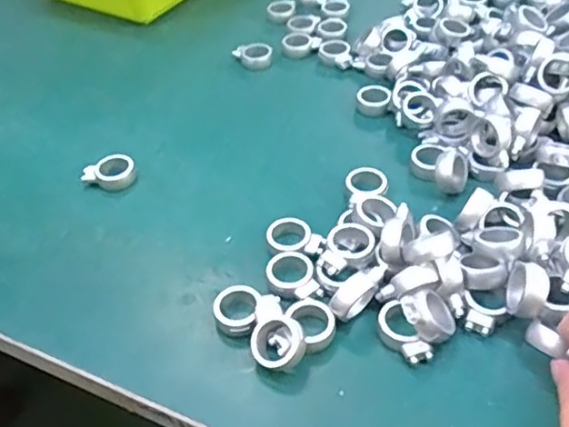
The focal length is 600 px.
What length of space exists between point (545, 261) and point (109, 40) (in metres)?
0.422

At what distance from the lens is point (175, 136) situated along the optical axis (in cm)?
43.6

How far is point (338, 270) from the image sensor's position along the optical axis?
1.036ft

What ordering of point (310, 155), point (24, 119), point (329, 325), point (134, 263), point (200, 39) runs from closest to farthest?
point (329, 325), point (134, 263), point (310, 155), point (24, 119), point (200, 39)

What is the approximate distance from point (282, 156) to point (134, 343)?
0.168m

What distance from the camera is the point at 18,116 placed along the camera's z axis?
0.462 metres

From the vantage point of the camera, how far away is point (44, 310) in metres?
0.327

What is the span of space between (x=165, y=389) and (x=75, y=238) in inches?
4.71

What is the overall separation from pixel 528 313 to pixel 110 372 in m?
0.206

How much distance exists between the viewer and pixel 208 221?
1.216ft

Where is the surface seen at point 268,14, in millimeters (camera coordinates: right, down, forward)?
(-15, -181, 549)

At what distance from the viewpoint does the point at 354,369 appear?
294 millimetres

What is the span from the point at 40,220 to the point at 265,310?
16.8 centimetres

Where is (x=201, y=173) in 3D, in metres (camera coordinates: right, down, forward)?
(-0.056, -0.027, 0.405)

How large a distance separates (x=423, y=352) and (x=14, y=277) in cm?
22.9

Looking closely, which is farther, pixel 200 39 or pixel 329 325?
pixel 200 39

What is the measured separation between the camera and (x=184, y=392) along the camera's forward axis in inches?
11.54

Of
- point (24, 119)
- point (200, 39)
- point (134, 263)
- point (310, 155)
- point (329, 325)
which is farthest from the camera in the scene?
point (200, 39)

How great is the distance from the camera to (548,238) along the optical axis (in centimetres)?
30.1

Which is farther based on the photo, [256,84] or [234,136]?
[256,84]

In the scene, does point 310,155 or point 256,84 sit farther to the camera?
point 256,84

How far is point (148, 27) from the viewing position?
56.3 cm

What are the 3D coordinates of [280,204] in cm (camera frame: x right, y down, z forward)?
(-0.3, -0.5, 37.9)
